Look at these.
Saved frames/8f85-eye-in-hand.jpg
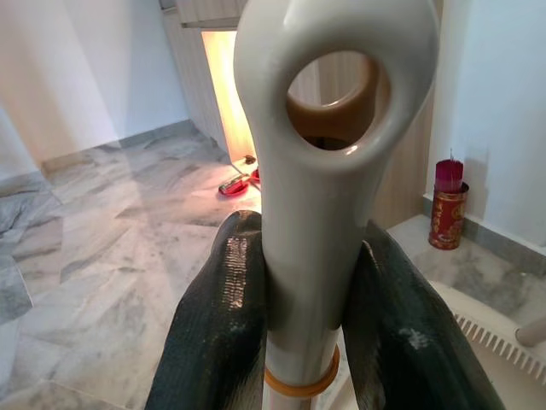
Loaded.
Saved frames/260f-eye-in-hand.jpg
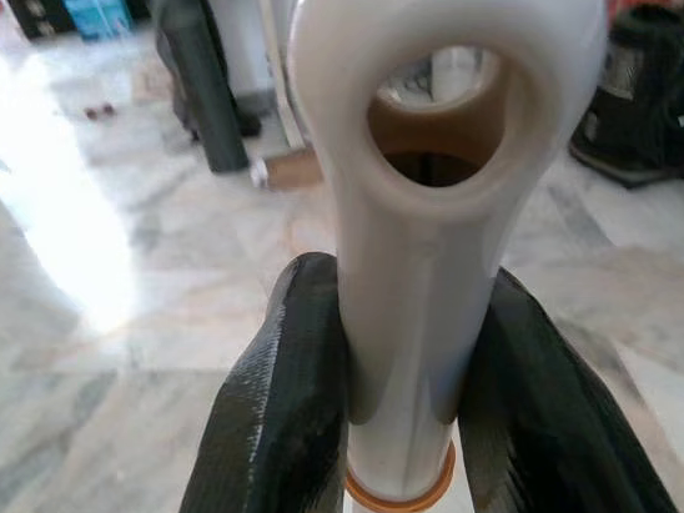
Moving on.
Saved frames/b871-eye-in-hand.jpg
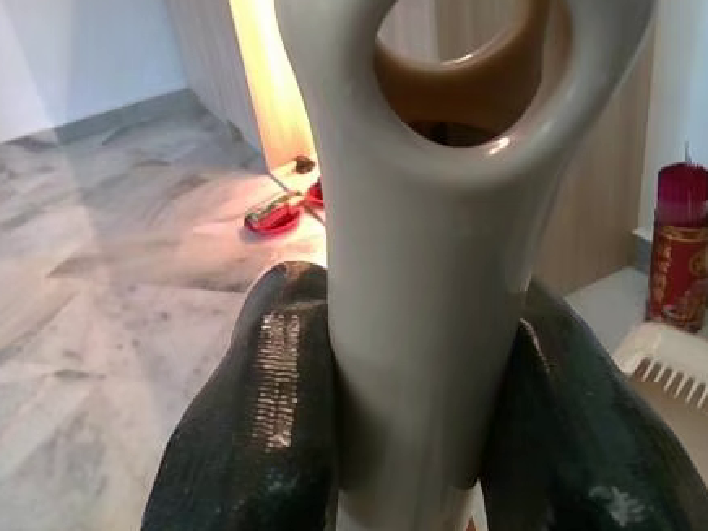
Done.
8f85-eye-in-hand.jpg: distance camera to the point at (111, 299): 1.191 meters
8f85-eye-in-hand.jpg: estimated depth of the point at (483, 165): 1.063 meters
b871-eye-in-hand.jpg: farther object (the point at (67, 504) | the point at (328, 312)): The point at (67, 504)
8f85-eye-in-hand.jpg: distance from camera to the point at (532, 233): 1.002 meters
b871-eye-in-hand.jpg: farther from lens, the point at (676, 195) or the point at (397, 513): The point at (676, 195)
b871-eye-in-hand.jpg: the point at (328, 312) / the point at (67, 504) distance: 1.141 meters
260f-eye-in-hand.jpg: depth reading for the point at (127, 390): 1.050 meters
